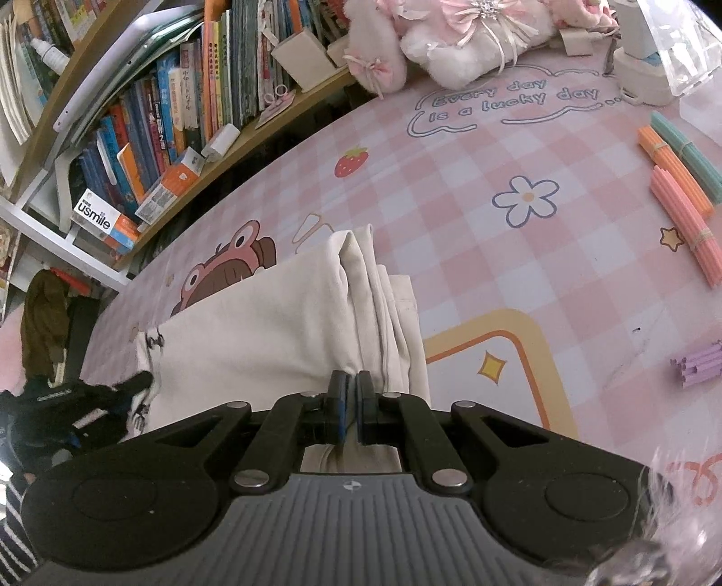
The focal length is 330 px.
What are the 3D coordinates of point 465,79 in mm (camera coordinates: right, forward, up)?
(104, 242, 199)

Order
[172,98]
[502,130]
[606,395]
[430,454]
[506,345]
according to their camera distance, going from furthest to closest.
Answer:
[172,98] → [502,130] → [506,345] → [606,395] → [430,454]

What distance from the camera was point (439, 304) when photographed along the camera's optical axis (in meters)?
0.186

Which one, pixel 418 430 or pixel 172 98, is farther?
pixel 172 98

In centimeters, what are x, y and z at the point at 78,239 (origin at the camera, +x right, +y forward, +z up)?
(-55.3, 51.8, 12.6)

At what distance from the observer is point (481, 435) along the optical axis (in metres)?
0.069

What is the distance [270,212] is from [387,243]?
0.169 meters

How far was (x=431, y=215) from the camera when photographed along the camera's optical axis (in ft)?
0.718

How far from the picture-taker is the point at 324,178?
0.318 m

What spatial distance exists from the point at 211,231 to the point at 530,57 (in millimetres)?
435

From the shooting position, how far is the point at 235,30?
1.063ft

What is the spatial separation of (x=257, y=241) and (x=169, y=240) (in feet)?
1.279

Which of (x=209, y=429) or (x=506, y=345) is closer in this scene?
(x=209, y=429)

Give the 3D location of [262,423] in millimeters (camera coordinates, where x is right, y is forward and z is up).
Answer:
(-22, 78, -30)

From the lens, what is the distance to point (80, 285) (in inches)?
24.90

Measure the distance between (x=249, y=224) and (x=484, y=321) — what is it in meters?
0.286

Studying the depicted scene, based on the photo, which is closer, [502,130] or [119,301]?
[502,130]

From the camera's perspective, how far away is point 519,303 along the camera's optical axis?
159 millimetres

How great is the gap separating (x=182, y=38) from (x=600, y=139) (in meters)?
0.458

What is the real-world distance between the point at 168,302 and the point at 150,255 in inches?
11.10

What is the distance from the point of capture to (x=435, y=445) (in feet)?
0.220

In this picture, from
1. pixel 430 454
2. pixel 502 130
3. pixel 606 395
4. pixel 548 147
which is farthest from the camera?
pixel 502 130

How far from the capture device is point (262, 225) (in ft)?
1.125
